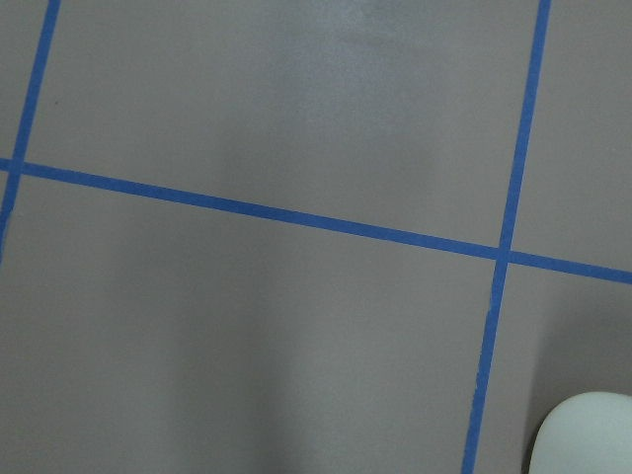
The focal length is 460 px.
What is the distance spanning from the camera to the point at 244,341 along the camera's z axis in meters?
0.367

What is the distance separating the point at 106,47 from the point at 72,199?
0.128 meters

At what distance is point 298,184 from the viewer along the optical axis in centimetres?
37.3

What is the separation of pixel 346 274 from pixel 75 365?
227mm

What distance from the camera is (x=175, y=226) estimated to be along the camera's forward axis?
1.211ft

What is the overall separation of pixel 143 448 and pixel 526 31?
0.464 meters

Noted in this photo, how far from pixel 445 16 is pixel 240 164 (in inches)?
8.35

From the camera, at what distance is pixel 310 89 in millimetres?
377

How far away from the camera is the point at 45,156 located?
1.210 ft

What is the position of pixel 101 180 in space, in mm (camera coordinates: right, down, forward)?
(-175, -45, 369)

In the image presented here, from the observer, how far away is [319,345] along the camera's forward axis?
36.9 centimetres

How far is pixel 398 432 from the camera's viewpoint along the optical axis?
36.8 centimetres

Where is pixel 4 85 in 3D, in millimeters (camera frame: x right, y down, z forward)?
(-255, -122, 370)

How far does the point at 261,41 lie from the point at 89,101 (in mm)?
148

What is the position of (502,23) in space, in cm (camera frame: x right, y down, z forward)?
(15.6, -17.9, 38.3)

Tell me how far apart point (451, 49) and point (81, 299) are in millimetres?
365

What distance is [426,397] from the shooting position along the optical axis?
0.369 metres

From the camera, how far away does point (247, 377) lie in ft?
1.201
